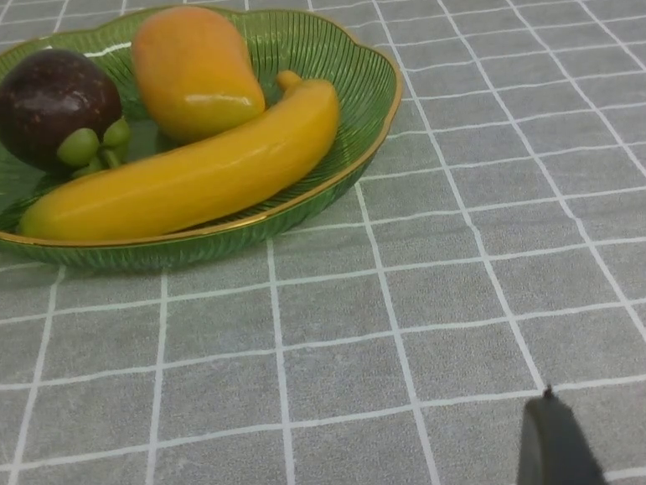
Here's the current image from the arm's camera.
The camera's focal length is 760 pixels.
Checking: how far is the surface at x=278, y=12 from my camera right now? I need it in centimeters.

47.7

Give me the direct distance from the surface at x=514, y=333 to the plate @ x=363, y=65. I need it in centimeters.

19.8

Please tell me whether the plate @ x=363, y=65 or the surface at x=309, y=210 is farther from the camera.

plate @ x=363, y=65

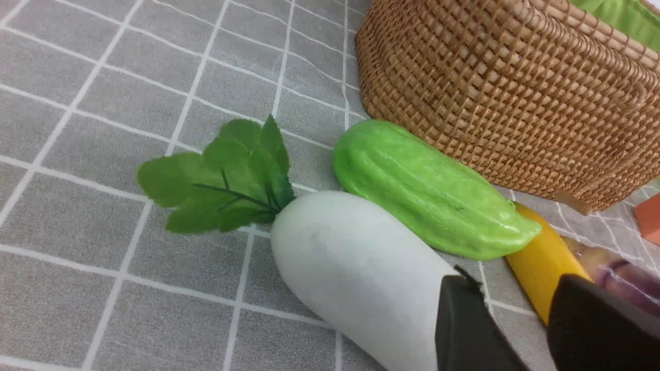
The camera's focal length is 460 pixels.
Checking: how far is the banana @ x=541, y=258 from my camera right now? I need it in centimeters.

29.9

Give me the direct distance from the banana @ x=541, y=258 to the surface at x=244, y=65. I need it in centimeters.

23.4

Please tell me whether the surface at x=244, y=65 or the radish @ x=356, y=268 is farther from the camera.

surface at x=244, y=65

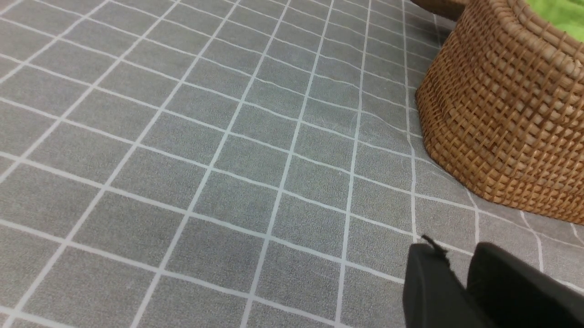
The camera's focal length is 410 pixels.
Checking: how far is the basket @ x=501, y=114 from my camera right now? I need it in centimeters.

30.2

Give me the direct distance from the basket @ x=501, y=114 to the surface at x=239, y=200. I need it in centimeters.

19.9

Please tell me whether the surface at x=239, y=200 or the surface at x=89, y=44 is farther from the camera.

surface at x=89, y=44

